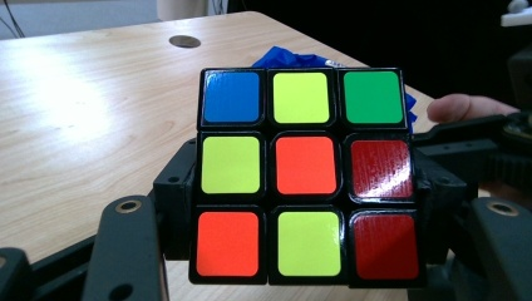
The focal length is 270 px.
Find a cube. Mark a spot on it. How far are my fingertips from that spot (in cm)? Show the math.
Where the fingertips would meet: pixel (290, 166), depth ≈ 11.2 cm
Cube: pixel (308, 172), depth ≈ 7.7 cm
Forward = object depth - fingertip depth = 7.7 - 11.2 = -3.5 cm
Right of the fingertips ≈ 0.2 cm
Down from the fingertips ≈ 0.0 cm
Total distance = √(forward² + right² + down²) = √((-3.5)² + 0.2² + 0.0²) = 3.5 cm
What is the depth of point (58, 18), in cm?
129.7
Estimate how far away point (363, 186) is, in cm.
7.6
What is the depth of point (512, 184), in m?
0.128
